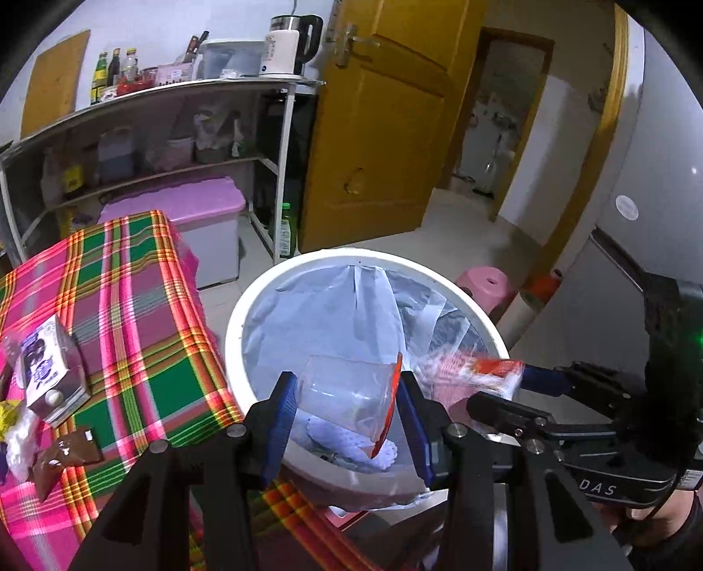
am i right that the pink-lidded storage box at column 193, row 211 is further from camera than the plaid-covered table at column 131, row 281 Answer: yes
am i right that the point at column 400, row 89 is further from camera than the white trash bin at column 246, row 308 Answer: yes
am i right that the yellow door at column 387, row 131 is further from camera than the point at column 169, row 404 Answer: yes
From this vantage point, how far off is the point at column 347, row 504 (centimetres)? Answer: 12.9 cm
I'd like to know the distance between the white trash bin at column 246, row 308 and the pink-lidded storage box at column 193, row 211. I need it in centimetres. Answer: 68.4 cm
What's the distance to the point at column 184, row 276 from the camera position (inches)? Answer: 9.4 in
